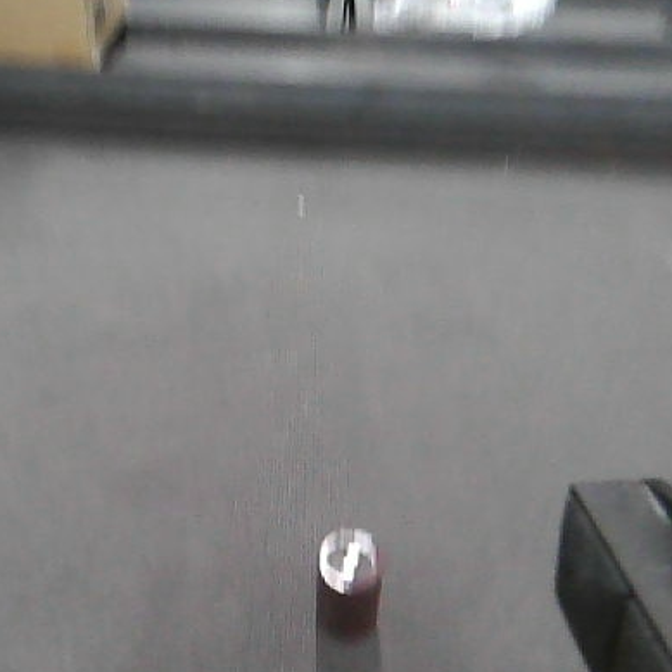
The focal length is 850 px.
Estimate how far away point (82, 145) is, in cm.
81.8
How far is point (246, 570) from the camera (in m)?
0.42
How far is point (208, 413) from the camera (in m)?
0.52
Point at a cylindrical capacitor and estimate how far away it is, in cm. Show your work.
Pixel: (348, 598)
Edge pixels: (347, 638), (351, 529)
Size in pixels = √((351 − 347)² + (638 − 529)²) = 109 px
Actual size ≈ 4.8 cm
Distance from the camera = focal length × actual size / size in pixels = 850 × 4.8 / 109 = 37.4 cm
